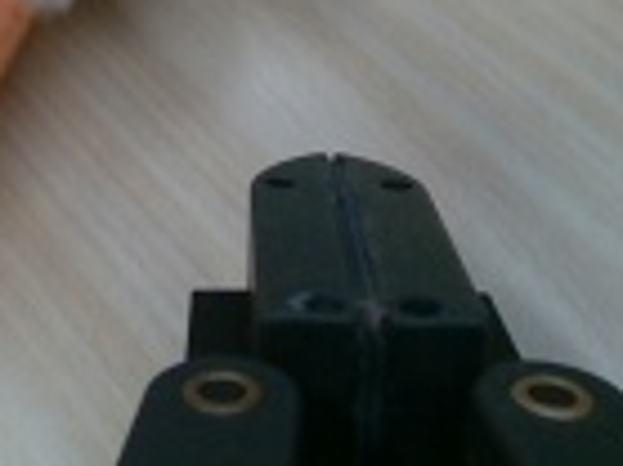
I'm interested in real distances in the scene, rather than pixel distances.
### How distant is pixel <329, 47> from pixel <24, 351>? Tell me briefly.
I'd say 2.4 inches.

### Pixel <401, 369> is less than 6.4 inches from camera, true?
Yes.

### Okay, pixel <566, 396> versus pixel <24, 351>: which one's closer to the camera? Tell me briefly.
Pixel <566, 396> sits closer.

